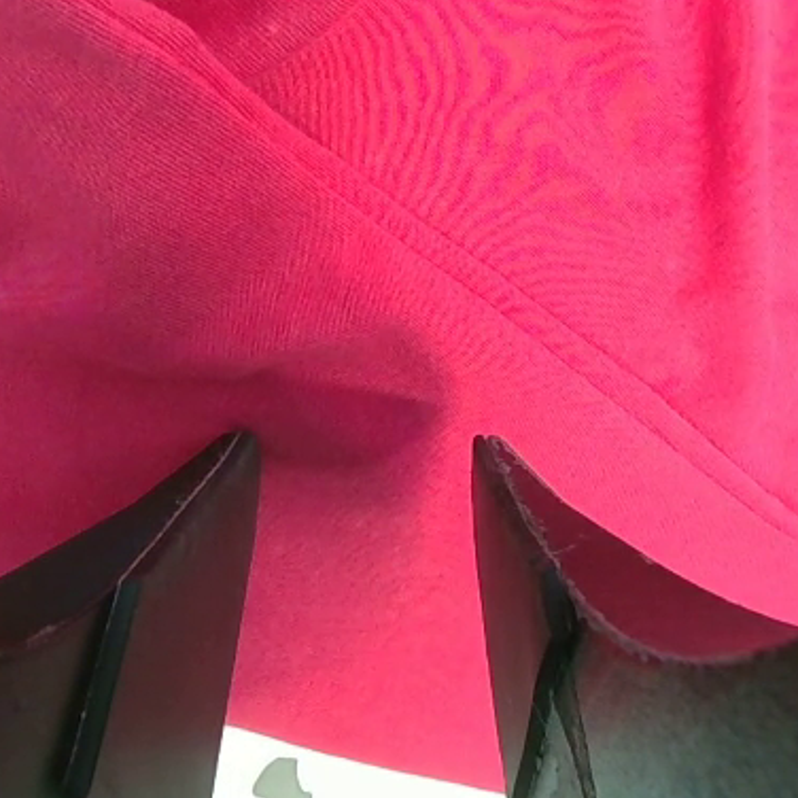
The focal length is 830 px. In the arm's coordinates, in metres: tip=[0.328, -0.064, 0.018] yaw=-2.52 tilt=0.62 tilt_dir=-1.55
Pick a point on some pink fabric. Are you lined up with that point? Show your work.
Pink fabric: pixel (616, 136)
Where the gripper would land if it went straight down: (348, 435)
Gap right in the image ≈ 0.057 m
Gap up in the image ≈ 0.052 m
Image right, in the arm's axes = (cos(yaw), sin(yaw)) = (cos(-2.52), sin(-2.52)) = (-0.813, -0.582)
Image up, in the arm's axes = (-sin(yaw), cos(yaw)) = (0.582, -0.813)
Move = gap right × image right + gap up × image up = 0.057 × (-0.813, -0.582) + 0.052 × (0.582, -0.813) = (-0.016, -0.075) m
New position = tip + move = (0.328, -0.064) + (-0.016, -0.075) = (0.312, -0.139) m
Length of the move = √((-0.016)² + (-0.075)²) = 0.077 m
Lined up (within 0.02 m)? 0.077 ≥ 0.02, so no
